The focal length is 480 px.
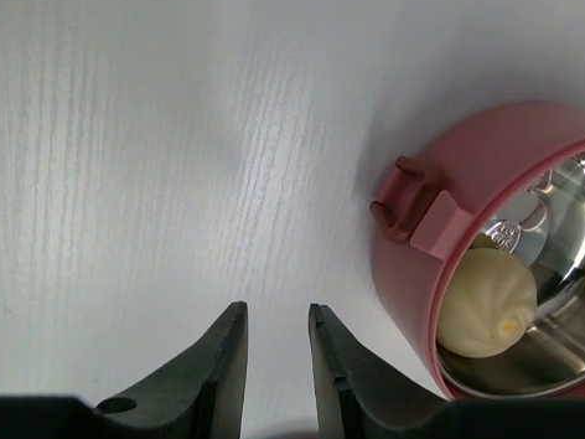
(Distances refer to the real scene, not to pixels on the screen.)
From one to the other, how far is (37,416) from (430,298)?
0.18m

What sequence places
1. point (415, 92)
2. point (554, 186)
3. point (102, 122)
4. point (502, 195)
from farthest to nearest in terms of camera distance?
point (554, 186), point (415, 92), point (102, 122), point (502, 195)

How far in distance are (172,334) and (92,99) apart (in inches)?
4.65

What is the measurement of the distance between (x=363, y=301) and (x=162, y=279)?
107 millimetres

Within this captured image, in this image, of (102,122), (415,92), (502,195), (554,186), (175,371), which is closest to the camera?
(175,371)

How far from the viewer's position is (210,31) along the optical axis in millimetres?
195

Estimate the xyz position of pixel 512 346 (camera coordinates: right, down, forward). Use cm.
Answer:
(11.7, 6.8, 25.3)

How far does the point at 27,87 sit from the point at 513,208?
228 millimetres

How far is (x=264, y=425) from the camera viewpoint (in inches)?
11.04

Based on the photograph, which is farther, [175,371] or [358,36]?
[358,36]

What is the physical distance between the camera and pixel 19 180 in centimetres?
20.0

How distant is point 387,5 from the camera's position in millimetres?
207

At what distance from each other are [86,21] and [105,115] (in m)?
0.04

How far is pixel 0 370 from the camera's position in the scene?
0.756 ft

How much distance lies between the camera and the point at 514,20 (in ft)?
0.72

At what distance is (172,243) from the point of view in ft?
0.74

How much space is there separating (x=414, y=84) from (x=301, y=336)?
0.14m

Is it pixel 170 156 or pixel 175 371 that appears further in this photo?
pixel 170 156

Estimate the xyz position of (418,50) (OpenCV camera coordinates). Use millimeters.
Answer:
(55, -74, 216)

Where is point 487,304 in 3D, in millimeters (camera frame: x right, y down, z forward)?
(93, 41, 227)

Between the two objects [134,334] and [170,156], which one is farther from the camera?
[134,334]

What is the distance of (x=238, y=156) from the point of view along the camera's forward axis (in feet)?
0.71

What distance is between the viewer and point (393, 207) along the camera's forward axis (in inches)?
8.85
